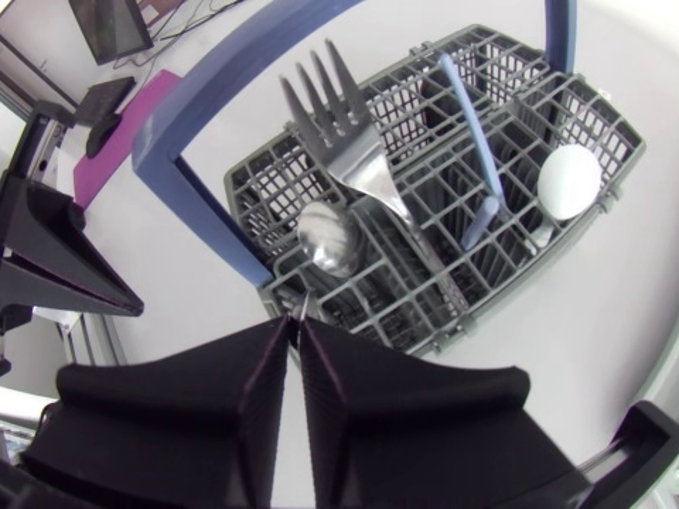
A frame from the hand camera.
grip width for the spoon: 23mm
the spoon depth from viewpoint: 124mm
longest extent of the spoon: 33mm
